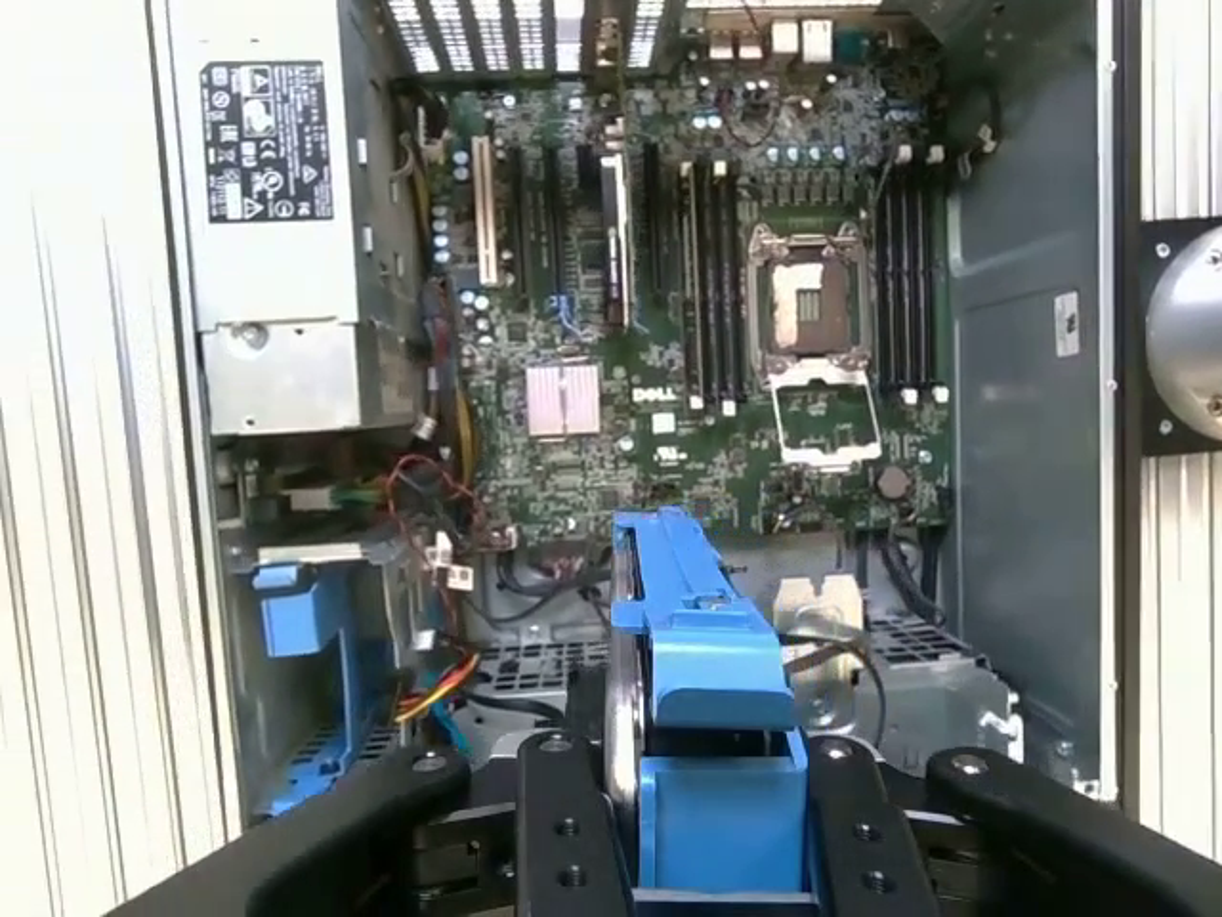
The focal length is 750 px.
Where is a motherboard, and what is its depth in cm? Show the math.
Position in the image: (690, 262)
Opposite edges: (676, 68), (712, 531)
Size in the image = sqrt((712 - 676)^2 + (531 - 68)^2) = 464 px
Real size ≈ 28.5 cm
Distance = focal length * real size / size in the image = 750 * 28.5 / 464 = 46.1 cm
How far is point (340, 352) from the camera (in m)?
0.31
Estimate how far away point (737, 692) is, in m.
0.10
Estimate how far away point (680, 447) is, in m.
0.47
